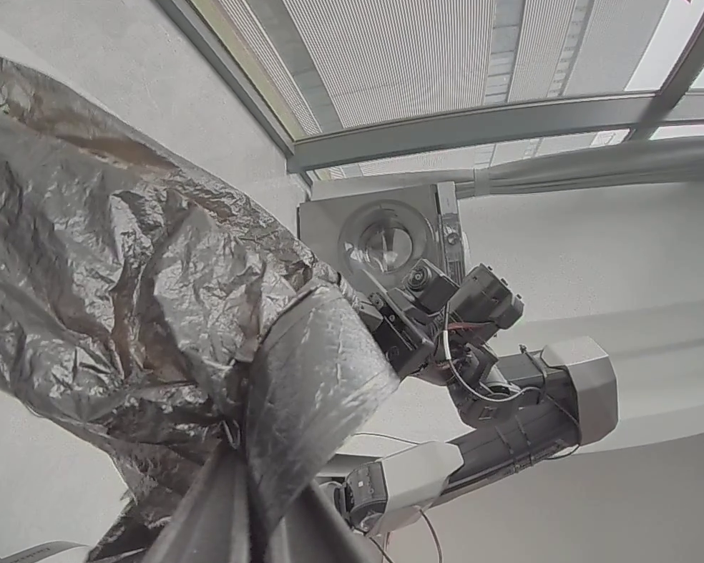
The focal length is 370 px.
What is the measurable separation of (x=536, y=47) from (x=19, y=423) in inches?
74.86

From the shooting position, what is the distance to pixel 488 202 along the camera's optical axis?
2054 mm

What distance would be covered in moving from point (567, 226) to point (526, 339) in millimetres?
645

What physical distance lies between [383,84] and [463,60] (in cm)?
33.7

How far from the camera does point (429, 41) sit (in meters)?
1.204

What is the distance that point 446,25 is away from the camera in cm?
113.5

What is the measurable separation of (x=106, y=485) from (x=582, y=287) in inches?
86.96

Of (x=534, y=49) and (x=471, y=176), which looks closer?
(x=534, y=49)

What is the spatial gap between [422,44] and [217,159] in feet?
2.813

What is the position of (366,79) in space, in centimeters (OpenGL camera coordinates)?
(9.0, 80.4, -139.1)

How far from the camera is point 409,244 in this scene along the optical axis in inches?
70.89

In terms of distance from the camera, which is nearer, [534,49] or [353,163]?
[534,49]

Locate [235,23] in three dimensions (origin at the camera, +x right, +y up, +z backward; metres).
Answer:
(-0.342, 0.845, -0.999)

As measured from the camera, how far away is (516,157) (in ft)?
6.464

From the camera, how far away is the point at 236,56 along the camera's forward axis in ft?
3.768

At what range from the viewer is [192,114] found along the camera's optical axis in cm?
97.7

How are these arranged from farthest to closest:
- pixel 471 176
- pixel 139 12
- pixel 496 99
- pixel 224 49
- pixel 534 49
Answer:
pixel 471 176 → pixel 496 99 → pixel 534 49 → pixel 224 49 → pixel 139 12

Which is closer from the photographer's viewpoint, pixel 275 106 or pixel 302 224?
pixel 275 106

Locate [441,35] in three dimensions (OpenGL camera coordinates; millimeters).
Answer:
(361, 857, -1182)

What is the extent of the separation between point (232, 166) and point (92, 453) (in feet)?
3.316

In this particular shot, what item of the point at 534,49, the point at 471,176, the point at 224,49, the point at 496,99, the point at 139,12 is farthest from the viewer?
the point at 471,176

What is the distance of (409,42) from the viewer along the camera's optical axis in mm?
1206

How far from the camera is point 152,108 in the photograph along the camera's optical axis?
793 millimetres
